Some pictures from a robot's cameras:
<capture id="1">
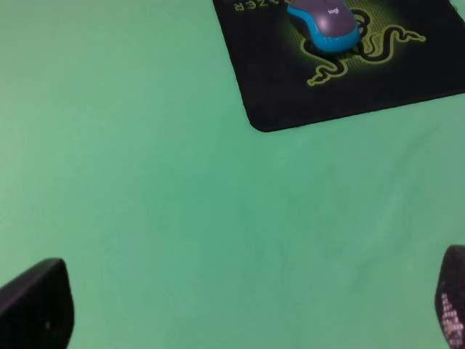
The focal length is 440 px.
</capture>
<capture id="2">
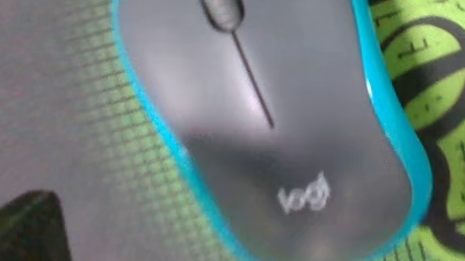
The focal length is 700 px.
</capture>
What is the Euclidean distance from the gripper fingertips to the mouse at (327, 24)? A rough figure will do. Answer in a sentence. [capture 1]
From the end effector fingertips to the mouse at (327, 24) it is 42 cm.
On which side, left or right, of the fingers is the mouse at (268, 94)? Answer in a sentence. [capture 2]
For alignment with the mouse at (268, 94), the direction of travel is left.
